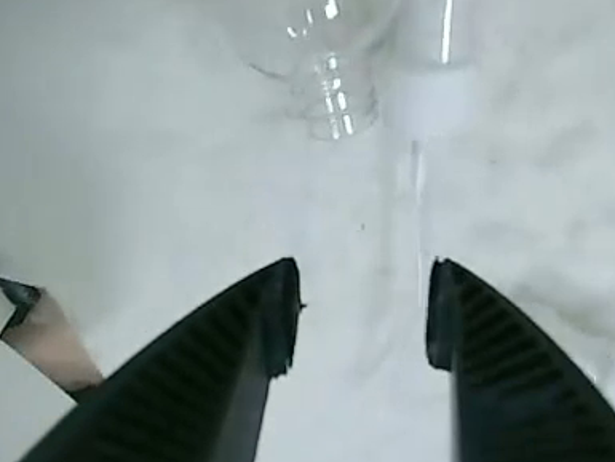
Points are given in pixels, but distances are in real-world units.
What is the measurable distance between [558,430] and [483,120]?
0.357ft

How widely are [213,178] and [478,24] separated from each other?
83 millimetres

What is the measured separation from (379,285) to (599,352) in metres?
0.069

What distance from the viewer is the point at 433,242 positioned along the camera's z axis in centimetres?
20.4

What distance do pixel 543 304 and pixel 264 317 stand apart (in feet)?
0.382

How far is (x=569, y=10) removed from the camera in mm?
169

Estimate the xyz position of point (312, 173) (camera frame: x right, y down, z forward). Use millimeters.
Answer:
(1, -16, 198)

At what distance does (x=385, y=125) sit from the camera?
0.188 meters

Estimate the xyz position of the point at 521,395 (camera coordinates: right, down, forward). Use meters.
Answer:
(0.029, 0.022, 0.099)

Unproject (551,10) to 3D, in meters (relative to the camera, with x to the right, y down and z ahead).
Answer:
(0.059, -0.053, 0.169)

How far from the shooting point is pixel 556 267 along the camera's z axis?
20.3 centimetres

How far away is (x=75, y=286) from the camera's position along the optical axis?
0.226 meters

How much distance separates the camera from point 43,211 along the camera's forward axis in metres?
0.214

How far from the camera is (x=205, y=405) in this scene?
0.099m

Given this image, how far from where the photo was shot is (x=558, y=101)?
18.0 centimetres

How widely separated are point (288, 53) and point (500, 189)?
68 mm

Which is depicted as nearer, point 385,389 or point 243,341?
point 243,341

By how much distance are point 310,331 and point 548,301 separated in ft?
0.235

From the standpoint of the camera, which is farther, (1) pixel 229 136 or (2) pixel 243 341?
(1) pixel 229 136

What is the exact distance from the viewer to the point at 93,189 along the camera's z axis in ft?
0.684

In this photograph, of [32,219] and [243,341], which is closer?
[243,341]
